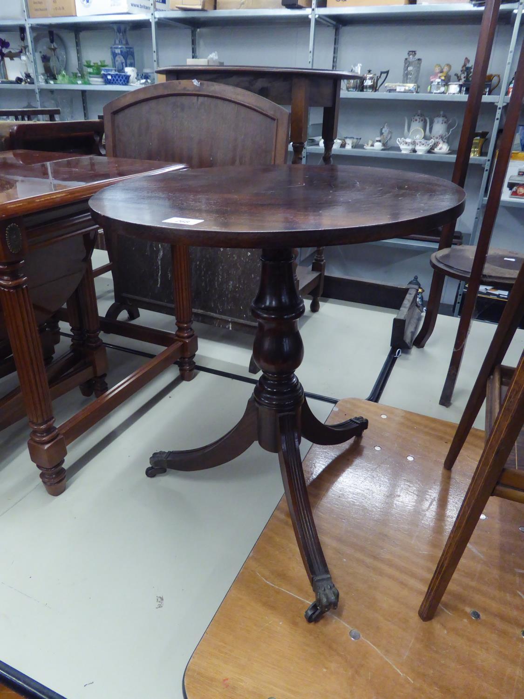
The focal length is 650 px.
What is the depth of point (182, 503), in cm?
132.9
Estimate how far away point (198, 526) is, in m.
1.272
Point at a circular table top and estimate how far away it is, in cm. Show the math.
Pixel: (276, 207)
Endpoints: (92, 209), (464, 198)
Size in pixels = sqrt((464 - 92)^2 + (209 - 198)^2) = 372 px
Physical size ≈ 56.8 cm
Distance = focal length * physical size / size in pixels = 650 * 56.8 / 372 = 99.2 cm
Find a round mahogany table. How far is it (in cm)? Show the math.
Pixel: (278, 301)
Endpoints: (275, 168), (309, 619)
Size in pixels = sqrt((309 - 275)^2 + (619 - 168)^2) = 452 px
Physical size ≈ 76.4 cm
Distance = focal length * physical size / size in pixels = 650 * 76.4 / 452 = 109.9 cm
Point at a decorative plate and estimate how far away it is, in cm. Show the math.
Pixel: (47, 51)
Endpoints: (41, 33), (58, 72)
Size in pixels = sqrt((58 - 41)^2 + (72 - 33)^2) = 43 px
Physical size ≈ 23.7 cm
Distance = focal length * physical size / size in pixels = 650 * 23.7 / 43 = 358.3 cm
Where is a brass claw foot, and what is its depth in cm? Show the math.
Pixel: (322, 598)
Endpoints: (311, 623), (329, 574)
Size in pixels = sqrt((329 - 311)^2 + (623 - 574)^2) = 52 px
Physical size ≈ 8.2 cm
Distance = focal length * physical size / size in pixels = 650 * 8.2 / 52 = 102.5 cm
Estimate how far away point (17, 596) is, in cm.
113.2
